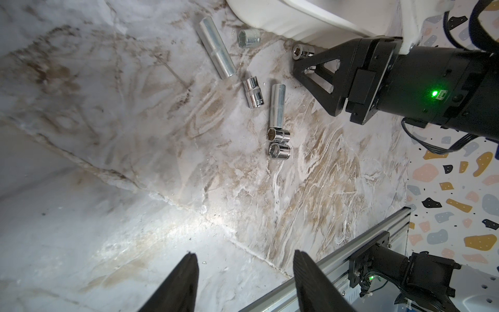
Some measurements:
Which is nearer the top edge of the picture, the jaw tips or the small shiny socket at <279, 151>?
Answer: The small shiny socket at <279, 151>
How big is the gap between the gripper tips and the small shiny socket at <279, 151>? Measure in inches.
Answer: Approximately 5.4 inches
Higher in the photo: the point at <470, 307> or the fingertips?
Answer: The fingertips
